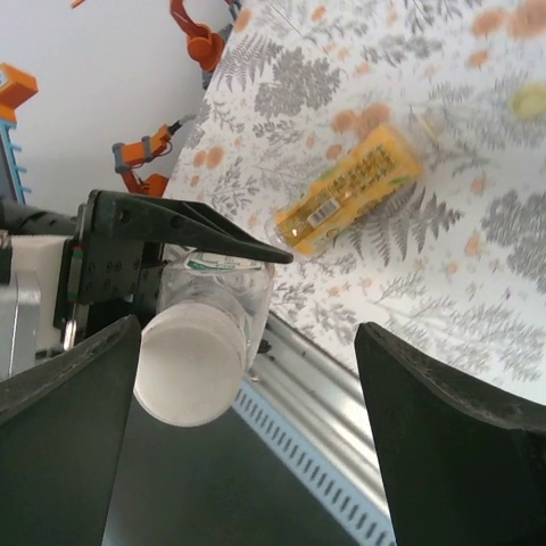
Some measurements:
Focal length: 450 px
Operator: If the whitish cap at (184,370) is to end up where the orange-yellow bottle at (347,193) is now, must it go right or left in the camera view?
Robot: Right.
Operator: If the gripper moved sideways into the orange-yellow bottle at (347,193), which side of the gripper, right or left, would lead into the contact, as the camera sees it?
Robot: Right.
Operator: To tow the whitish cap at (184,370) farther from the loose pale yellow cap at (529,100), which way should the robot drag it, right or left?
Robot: Left.
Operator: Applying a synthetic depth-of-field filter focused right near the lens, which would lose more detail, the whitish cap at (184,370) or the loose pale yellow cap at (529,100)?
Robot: The loose pale yellow cap.
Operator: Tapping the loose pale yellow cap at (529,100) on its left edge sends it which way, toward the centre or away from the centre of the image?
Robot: Away from the centre.
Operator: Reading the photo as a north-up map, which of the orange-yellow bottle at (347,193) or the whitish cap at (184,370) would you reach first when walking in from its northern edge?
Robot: The orange-yellow bottle.
